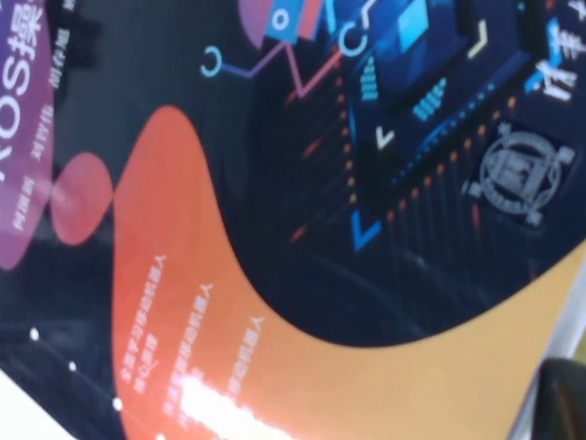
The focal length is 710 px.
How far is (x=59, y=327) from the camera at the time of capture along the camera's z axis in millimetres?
193

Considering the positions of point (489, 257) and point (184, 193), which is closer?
point (489, 257)

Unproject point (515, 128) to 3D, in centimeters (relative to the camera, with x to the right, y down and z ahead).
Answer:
(3.7, -1.5, 11.8)

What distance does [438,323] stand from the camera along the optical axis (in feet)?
0.418

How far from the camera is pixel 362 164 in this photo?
0.440ft

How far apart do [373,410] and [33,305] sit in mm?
109

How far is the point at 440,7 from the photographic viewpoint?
124mm

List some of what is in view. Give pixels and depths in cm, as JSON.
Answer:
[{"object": "hardcover", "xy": [461, 286], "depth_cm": 12.5}, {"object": "cover", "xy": [286, 217], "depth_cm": 14.6}]

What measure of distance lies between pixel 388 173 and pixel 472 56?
0.025m

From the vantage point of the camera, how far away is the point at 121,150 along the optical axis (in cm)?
17.5

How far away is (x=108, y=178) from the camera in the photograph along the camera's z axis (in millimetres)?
178

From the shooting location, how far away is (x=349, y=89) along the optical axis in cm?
13.5

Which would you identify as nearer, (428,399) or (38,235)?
(428,399)

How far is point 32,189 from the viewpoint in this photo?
7.73 inches

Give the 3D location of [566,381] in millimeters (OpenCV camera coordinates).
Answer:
(40, 24, 105)

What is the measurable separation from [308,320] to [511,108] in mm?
57

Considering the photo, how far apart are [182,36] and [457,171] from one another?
7.2 cm

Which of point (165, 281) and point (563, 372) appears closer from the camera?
point (563, 372)
